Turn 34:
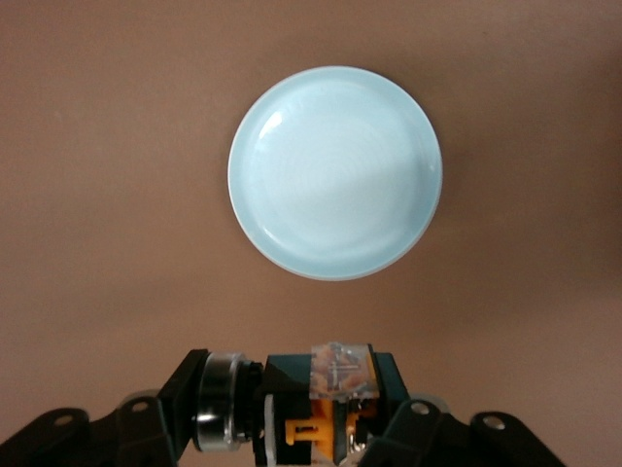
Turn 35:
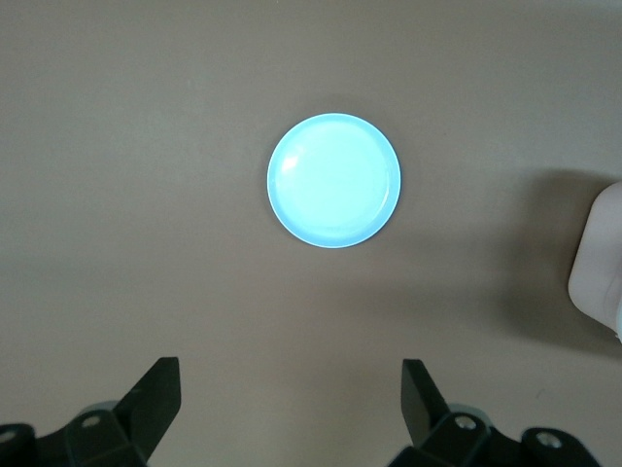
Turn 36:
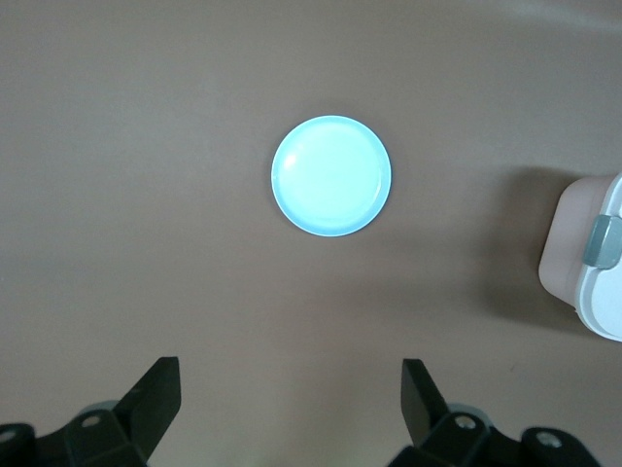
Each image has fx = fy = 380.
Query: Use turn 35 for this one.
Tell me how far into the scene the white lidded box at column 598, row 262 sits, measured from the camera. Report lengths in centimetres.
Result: about 48.4cm
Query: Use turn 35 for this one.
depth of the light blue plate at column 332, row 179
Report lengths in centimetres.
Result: about 53.6cm
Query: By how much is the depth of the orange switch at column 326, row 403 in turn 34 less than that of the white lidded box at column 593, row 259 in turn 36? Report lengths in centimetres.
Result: 34.1cm
